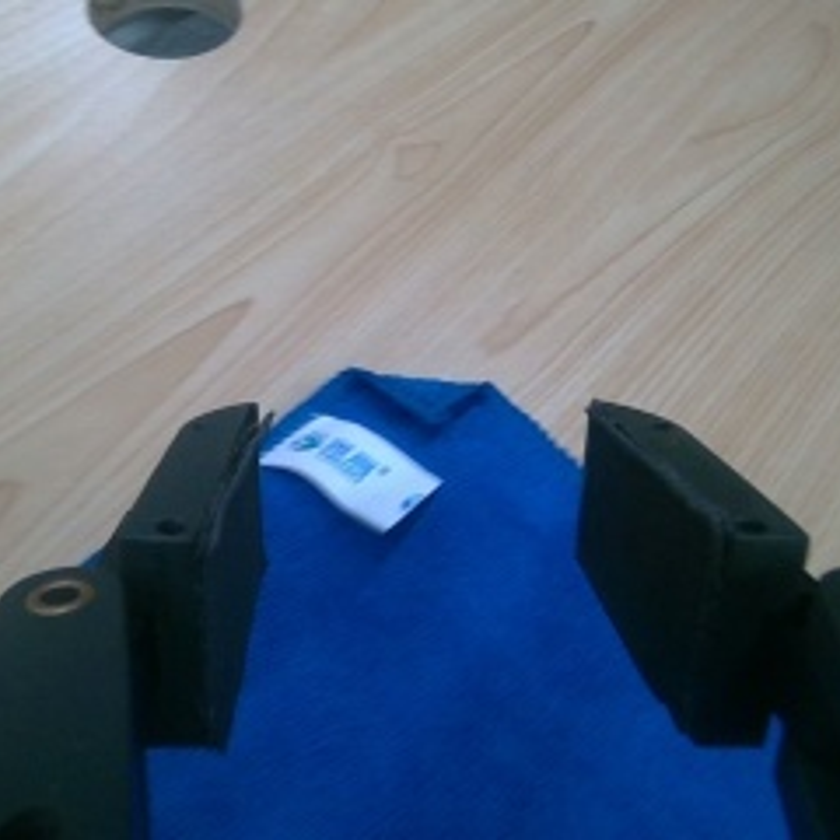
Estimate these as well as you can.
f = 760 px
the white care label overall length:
3.0 cm
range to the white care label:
16.1 cm
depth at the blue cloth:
15.4 cm
